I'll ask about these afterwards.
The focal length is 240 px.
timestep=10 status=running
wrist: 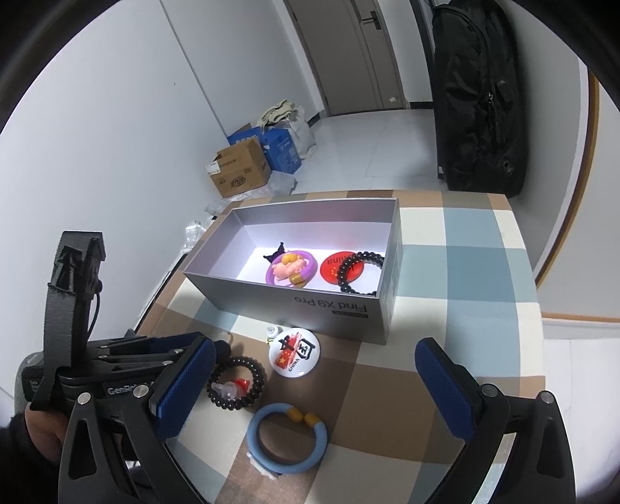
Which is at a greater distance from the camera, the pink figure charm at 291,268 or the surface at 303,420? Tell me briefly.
My answer is the pink figure charm at 291,268.
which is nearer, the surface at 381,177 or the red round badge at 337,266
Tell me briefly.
I'd say the red round badge at 337,266.
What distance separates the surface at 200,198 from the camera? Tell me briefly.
43.0 inches, roughly.
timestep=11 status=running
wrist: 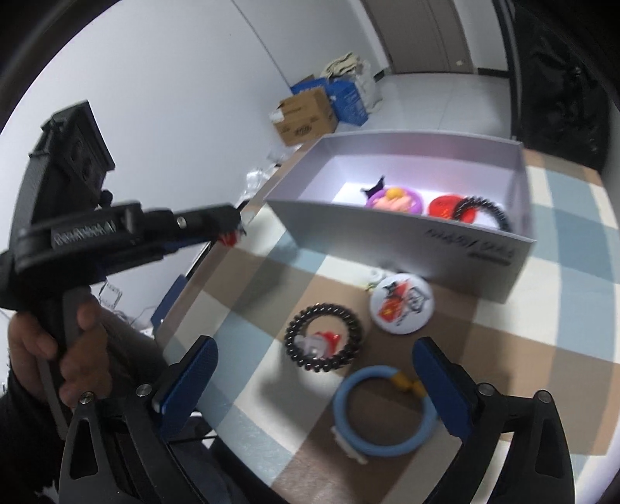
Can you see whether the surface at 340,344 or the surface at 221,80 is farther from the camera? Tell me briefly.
The surface at 221,80 is further away.
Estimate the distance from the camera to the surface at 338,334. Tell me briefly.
6.2 inches or so.
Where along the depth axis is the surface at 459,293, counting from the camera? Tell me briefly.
Approximately 5.3 inches.
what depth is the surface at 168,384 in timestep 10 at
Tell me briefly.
It's roughly 2.5 inches from the lens.
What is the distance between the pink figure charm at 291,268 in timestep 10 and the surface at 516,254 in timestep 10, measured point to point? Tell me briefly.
Estimated: 8.7 inches.
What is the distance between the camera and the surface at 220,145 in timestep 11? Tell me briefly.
35.4 inches.
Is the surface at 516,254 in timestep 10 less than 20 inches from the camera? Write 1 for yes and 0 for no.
1
